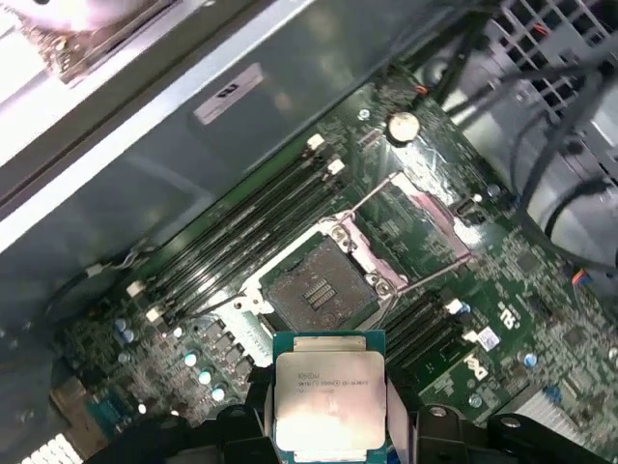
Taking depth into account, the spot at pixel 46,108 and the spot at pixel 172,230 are 139 mm apart.
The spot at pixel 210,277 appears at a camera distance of 257 mm.
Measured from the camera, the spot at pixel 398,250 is 258 mm away.
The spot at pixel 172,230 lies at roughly 255 mm from the camera.
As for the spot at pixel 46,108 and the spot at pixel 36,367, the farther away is the spot at pixel 46,108.
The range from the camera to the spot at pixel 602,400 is 254 mm.
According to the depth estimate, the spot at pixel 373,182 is 259 mm from the camera.
